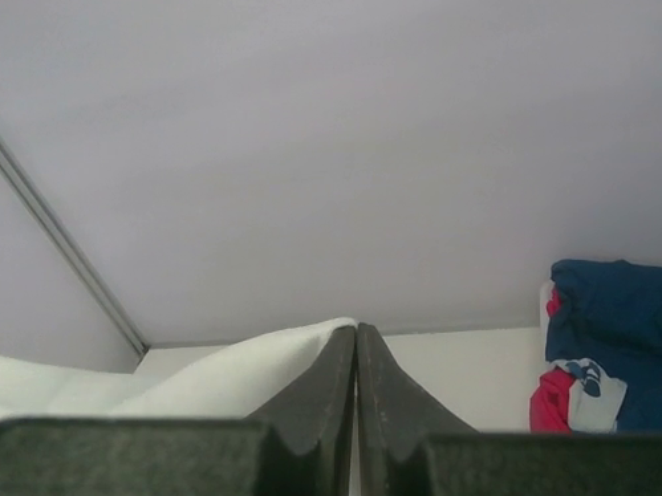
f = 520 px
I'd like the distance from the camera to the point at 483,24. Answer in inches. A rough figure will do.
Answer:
27 in
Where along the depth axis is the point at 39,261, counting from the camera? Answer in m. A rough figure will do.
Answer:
1.10 m
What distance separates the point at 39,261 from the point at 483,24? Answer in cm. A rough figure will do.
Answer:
96 cm
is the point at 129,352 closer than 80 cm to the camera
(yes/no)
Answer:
no
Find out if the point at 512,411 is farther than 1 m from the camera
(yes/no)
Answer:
no
